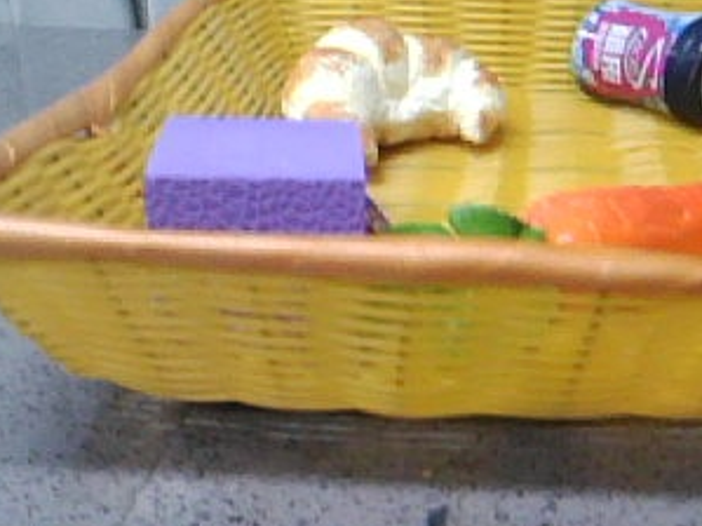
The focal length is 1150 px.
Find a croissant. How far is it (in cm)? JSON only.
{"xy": [412, 85], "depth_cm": 51.6}
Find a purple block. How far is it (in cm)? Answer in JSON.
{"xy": [224, 172], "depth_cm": 31.3}
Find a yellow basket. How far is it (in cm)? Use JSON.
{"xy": [381, 325], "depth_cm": 28.2}
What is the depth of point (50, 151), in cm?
37.7
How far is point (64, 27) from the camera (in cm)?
78.6
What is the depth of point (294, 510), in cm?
30.3
